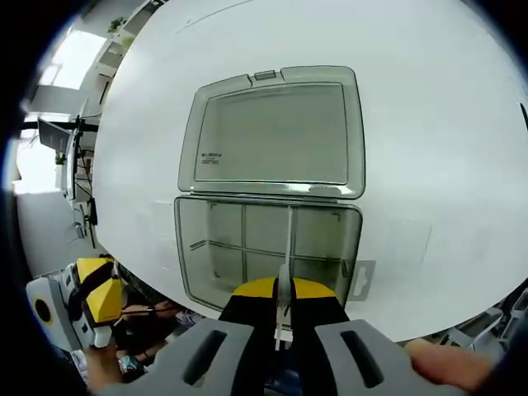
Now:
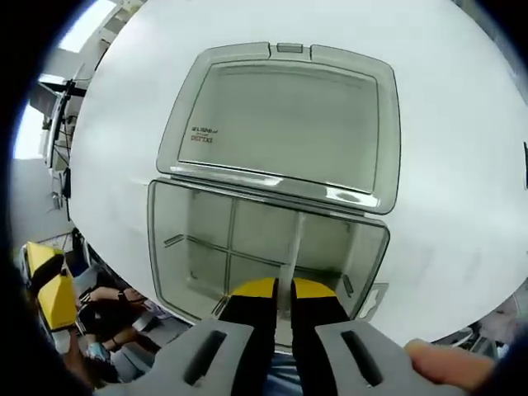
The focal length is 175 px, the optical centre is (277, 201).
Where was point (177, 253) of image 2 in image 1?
[202, 256]
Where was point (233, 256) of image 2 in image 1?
[247, 252]
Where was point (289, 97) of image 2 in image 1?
[272, 117]
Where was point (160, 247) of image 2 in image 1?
[187, 251]
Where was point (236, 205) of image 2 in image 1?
[245, 209]
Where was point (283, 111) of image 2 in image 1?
[269, 130]
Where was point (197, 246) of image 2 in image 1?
[217, 248]
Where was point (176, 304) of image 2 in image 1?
[202, 297]
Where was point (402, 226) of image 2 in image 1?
[391, 210]
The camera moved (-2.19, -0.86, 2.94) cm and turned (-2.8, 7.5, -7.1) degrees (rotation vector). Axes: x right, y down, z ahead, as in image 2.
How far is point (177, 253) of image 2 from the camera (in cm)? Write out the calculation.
In image 1: (202, 256)
Lens distortion: too large to triangulate
Estimated depth ≈ 14.5 cm
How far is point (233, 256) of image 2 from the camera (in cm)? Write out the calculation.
In image 1: (247, 252)
Lens distortion: small
Without the rotation = (247, 252) rotated by (2.8, -7.5, 7.1) degrees = (218, 239)
Shift in y = 239 - 256 = -17 px
Pixels from centre = 239 - 201 = 38 px
Depth = (focal length · move down - pixels from centre · move ahead) / shift = (175 · (-0.86) - 38 · 2.94) / (-17) = (-150.5 - 111.72) / (-17) = -262.22 / (-17) = 15.4 cm
